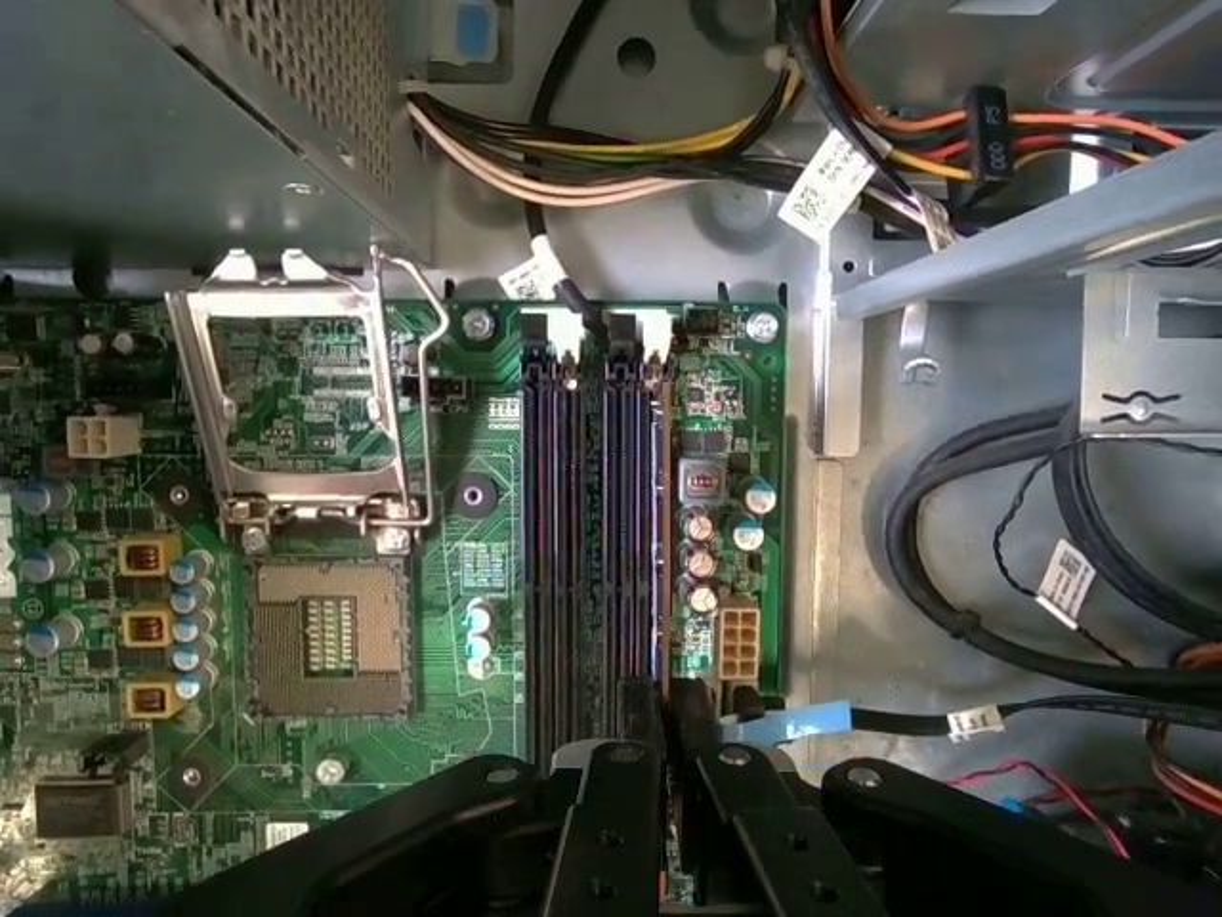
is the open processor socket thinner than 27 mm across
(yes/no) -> No.
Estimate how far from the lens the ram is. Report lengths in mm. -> 188 mm.
